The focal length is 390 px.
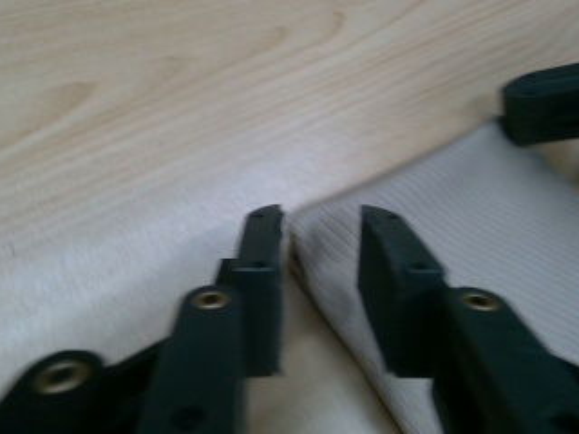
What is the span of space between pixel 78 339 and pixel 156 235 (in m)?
0.034

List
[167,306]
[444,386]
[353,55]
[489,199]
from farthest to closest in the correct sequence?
1. [353,55]
2. [489,199]
3. [167,306]
4. [444,386]

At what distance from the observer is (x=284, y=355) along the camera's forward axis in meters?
0.111

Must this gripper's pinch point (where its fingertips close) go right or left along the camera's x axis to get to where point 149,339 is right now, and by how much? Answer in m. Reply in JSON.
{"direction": "left", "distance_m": 0.045}

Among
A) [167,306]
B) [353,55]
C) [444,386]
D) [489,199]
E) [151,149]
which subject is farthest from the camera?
[353,55]

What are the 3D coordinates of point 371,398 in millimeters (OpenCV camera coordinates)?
(23, 51, 109)

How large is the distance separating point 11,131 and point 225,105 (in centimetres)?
6.9

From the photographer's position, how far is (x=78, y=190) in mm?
118

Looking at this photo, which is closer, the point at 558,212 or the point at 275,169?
the point at 275,169

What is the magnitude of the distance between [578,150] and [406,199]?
10.5 cm

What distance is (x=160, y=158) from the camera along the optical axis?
129mm

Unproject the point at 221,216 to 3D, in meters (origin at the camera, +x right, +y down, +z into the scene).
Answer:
(-0.022, 0.000, 0.125)

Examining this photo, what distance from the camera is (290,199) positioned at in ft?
0.439

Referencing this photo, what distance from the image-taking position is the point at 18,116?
0.405ft

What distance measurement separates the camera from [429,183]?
0.491ft

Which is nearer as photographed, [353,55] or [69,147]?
[69,147]

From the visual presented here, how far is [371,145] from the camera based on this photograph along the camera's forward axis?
0.503ft

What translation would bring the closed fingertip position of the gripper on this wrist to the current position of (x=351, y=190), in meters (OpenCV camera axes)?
(0.015, -0.017, 0.028)

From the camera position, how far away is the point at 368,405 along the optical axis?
0.110m

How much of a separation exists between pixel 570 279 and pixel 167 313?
0.470 feet

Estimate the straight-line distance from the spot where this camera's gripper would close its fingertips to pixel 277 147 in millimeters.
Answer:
45

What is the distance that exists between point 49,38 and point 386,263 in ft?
0.469

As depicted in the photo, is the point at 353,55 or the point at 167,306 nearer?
the point at 167,306

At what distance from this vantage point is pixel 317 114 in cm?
15.4

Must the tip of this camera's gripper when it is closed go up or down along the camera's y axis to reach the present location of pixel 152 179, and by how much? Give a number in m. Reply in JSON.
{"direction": "up", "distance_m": 0.019}

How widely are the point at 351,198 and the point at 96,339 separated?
3.47 inches

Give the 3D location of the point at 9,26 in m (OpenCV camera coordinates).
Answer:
(-0.100, -0.069, 0.138)
